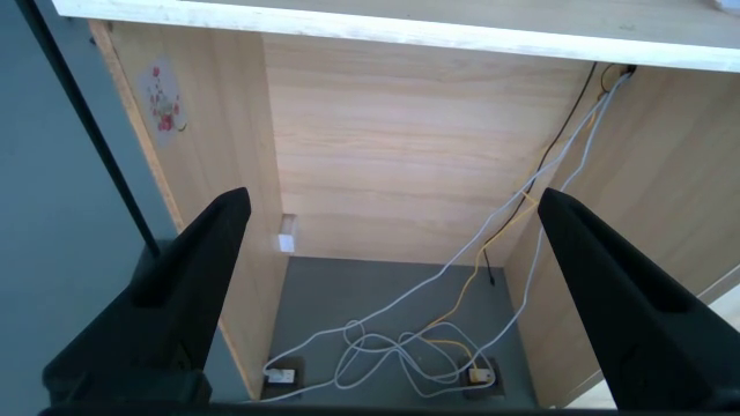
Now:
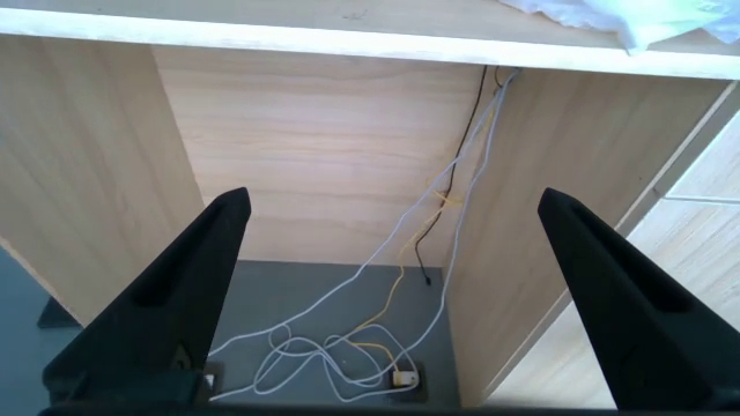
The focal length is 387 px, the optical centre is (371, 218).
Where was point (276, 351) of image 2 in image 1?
[353, 347]
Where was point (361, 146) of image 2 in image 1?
[451, 146]
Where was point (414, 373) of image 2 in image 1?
[489, 371]
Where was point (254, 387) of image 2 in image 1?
[336, 382]
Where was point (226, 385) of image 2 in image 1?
[307, 379]
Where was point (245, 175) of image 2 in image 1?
[331, 173]
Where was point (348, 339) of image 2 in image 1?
[421, 336]
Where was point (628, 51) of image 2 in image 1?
out of view
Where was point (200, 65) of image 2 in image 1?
[310, 64]
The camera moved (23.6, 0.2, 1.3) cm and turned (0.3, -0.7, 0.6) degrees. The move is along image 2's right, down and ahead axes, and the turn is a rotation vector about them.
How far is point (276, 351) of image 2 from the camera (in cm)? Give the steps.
Same point in image 1: (353, 347)
Lens distortion: small
With the camera's turn undone = (353, 347) rotated by (-0.3, 0.7, -0.6) degrees = (359, 349)
Shift in x = 359 − 276 = 83 px
Pixels from centre = 359 − 371 = -12 px
Depth = (focal length × move right − pixels from centre × move ahead) / shift = (387 × 23.6 − (-12) × 1.3) / 83 = (9133.2 − (-15.6)) / 83 = 9148.8 / 83 = 110.2 cm
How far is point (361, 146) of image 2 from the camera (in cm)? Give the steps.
Same point in image 1: (451, 146)
Lens distortion: small
With the camera's turn undone = (451, 146) rotated by (-0.3, 0.7, -0.6) degrees = (455, 147)
Shift in x = 455 − 361 = 94 px
Pixels from centre = 455 − 371 = 84 px
Depth = (focal length × move right − pixels from centre × move ahead) / shift = (387 × 23.6 − 84 × 1.3) / 94 = (9133.2 − 109.2) / 94 = 9024 / 94 = 96.0 cm
